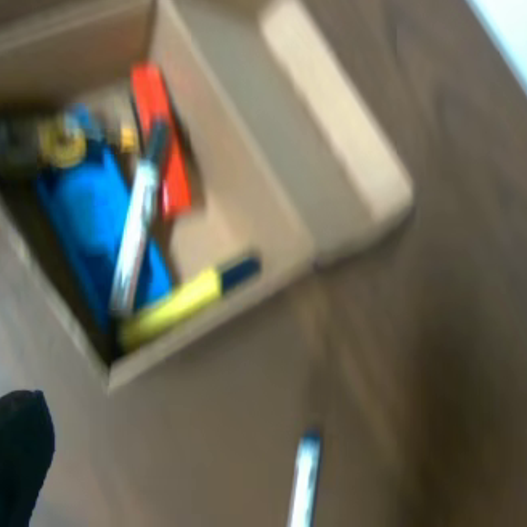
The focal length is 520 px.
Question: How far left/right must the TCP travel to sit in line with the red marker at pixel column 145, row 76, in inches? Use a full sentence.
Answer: The off-center distance of the red marker at pixel column 145, row 76 from the gripper centerline is 4.0 inches to the left.

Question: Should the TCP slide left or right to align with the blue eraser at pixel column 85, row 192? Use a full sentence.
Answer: The side of the gripper that the blue eraser at pixel column 85, row 192 is on is the left.

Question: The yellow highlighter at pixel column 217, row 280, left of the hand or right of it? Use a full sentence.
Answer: In this image, the yellow highlighter at pixel column 217, row 280 sits on the gripper's left.

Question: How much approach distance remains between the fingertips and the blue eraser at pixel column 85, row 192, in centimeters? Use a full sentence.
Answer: The axial distance from the jaws to the blue eraser at pixel column 85, row 192 is 25.4 centimeters.

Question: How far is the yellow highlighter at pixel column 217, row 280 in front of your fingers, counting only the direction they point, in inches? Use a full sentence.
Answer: Depth-wise, along the approach, the yellow highlighter at pixel column 217, row 280 lies in front of the fingers by 9.8 inches.

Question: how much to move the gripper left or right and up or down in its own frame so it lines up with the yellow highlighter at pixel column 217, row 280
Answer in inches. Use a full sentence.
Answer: The in-plane displacement from the gripper axis to the yellow highlighter at pixel column 217, row 280 amounts to 2.0 inches to the left and 4.3 inches down.

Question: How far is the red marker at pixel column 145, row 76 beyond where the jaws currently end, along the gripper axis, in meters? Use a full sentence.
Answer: Measured along the approach axis, the fingertips are short of the red marker at pixel column 145, row 76 by 0.303 meters.

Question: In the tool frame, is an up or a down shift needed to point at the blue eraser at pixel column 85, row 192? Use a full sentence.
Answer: In the gripper's own frame, pointing straight at the blue eraser at pixel column 85, row 192 requires the gripper to move down.

